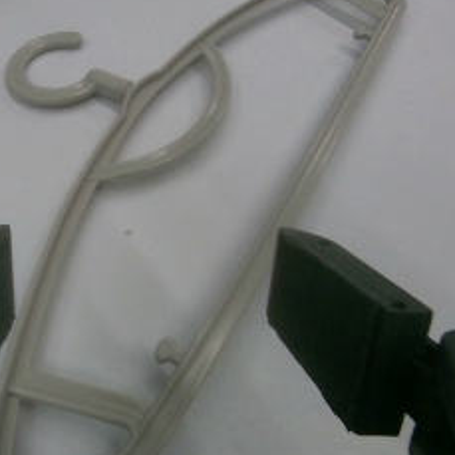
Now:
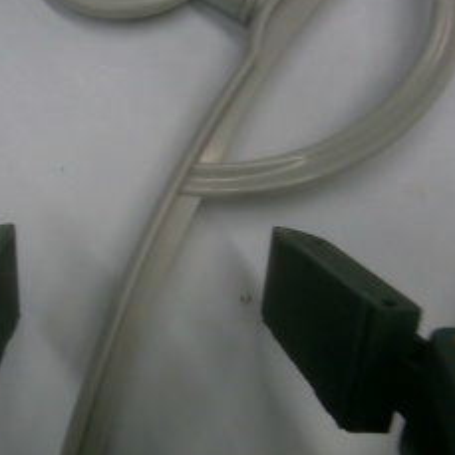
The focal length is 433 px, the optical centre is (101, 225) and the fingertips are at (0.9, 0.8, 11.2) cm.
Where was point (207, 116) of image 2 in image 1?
[101, 143]
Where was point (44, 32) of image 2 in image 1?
[13, 115]
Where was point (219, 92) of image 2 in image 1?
[108, 134]
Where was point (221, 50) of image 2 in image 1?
[110, 117]
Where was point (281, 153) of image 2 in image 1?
[148, 153]
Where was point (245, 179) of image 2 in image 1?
[127, 168]
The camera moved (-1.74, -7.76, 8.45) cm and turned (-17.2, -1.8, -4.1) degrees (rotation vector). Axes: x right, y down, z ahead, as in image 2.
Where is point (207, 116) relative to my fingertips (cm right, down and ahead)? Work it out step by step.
Same point in image 1: (101, 143)
Lens distortion: small
Corrected for the turn = (101, 143) rotated by (17.2, 1.8, 4.1) degrees = (127, -4)
Disparity in y = -4 - 116 = -120 px
Pixels from centre = -4 - 225 = -229 px
Depth = (focal length × move down - pixels from centre × move ahead) / disparity = (433 × (-7.76) - (-229) × 8.45) / (-120) = (-3360.08 - (-1935.05)) / (-120) = -1425.03 / (-120) = 11.9 cm
Right of the camera = (x - centre x) × depth / focal length = (207 - 101) × 11.9 / 433 = 2.9 cm
Down from the camera = (y - centre y) × depth / focal length = (116 - 225) × 11.9 / 433 = -3.0 cm
From the fingertips = (right, down, depth) - fingertips = (2.9, -3.0, 11.9) - (0.9, 0.8, 11.2) = (2.0, -3.8, 0.7) cm
If I closed now, would that point be between the fingertips? no
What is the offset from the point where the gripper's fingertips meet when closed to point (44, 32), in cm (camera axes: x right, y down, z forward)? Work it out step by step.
Same point in image 1: (13, 115)
Lens distortion: small
Corrected for the turn = (13, 115) rotated by (17.2, 1.8, 4.1) degrees = (30, -45)
Disparity in y = -45 - 32 = -77 px
Pixels from centre = -45 - 225 = -270 px
Depth = (focal length × move down - pixels from centre × move ahead) / disparity = (433 × (-7.76) - (-270) × 8.45) / (-77) = (-3360.08 - (-2281.5)) / (-77) = -1078.58 / (-77) = 14.0 cm
Right of the camera = (x - centre x) × depth / focal length = (44 - 101) × 14.0 / 433 = -1.8 cm
Down from the camera = (y - centre y) × depth / focal length = (32 - 225) × 14.0 / 433 = -6.2 cm
From the fingertips = (right, down, depth) - fingertips = (-1.8, -6.2, 14.0) - (0.9, 0.8, 11.2) = (-2.7, -7.0, 2.8) cm
If I closed now, would that point be between the fingertips? no
